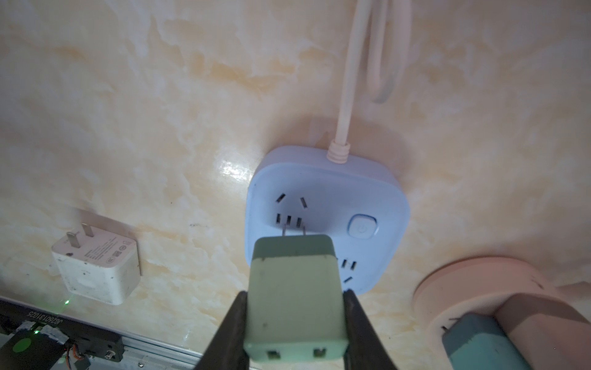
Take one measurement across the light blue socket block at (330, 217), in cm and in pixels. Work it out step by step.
Actual span ≈ 9.6 cm
Edge pixels: (247, 194), (401, 237)
Apparent span = sqrt((401 - 247)^2 + (237 - 194)^2) = 160 px
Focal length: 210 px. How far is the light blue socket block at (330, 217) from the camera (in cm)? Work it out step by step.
Depth = focal length * actual span / apparent span = 210 * 9.6 / 160 = 12.6 cm
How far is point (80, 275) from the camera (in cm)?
18.0
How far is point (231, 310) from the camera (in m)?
0.08
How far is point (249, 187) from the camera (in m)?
0.12
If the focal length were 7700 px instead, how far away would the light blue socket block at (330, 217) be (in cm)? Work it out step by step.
Depth = focal length * actual span / apparent span = 7700 * 9.6 / 160 = 462.0 cm
